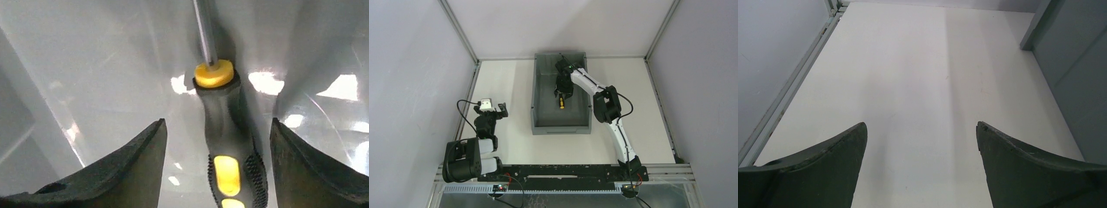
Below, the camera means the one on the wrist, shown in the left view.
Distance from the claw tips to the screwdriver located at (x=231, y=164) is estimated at 1.9 centimeters.
